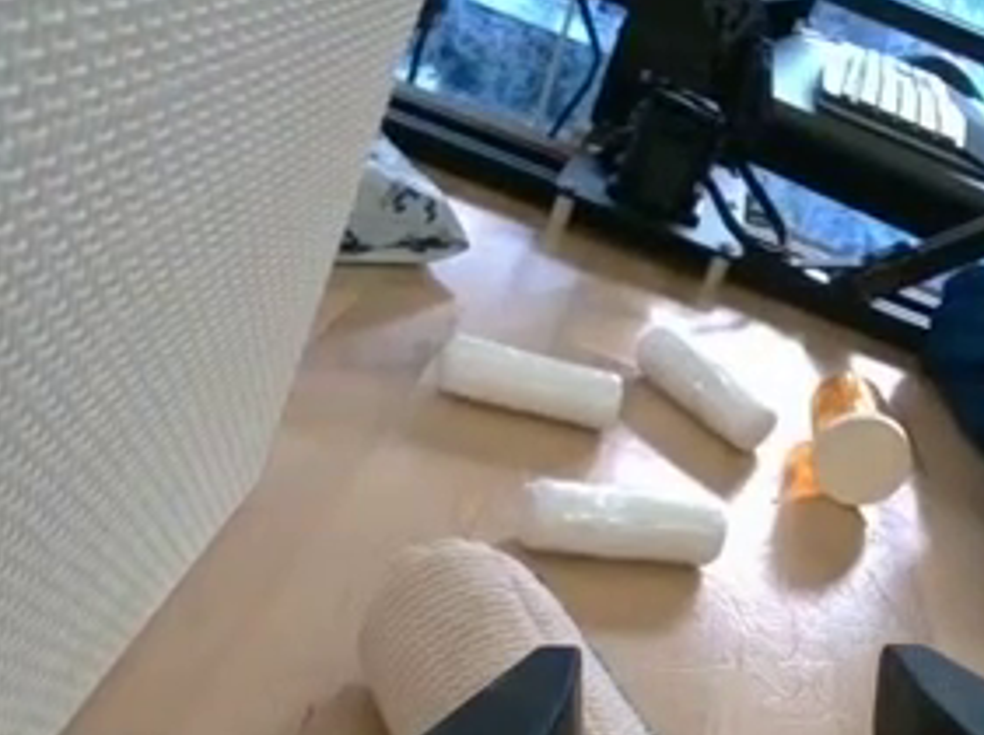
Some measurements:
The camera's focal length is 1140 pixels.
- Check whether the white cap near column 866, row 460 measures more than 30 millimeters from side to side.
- yes
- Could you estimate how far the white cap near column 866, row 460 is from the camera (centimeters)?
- 53.4 centimeters
